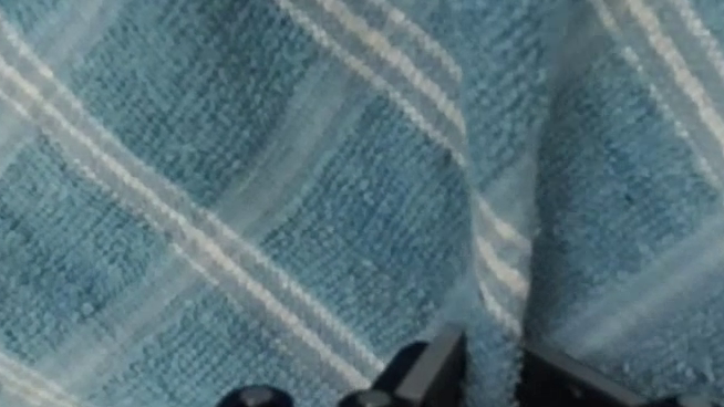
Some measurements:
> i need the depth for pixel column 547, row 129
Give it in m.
About 0.151 m.
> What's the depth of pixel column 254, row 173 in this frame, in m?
About 0.160 m.
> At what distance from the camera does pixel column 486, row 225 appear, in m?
About 0.148 m.
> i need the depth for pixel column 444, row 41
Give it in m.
About 0.149 m.
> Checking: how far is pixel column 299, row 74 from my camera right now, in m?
About 0.154 m.
